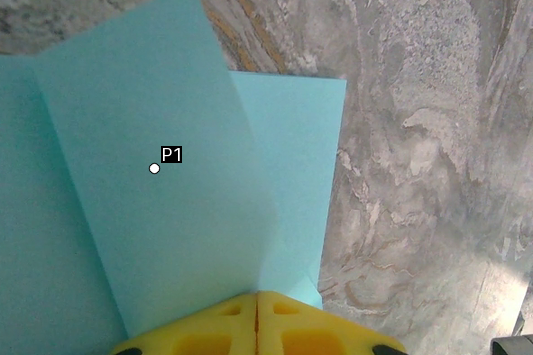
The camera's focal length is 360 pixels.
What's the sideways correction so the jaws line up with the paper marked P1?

The lateral offset of the paper marked P1 from the gripper fingertips is 1.7 centimeters to the left.

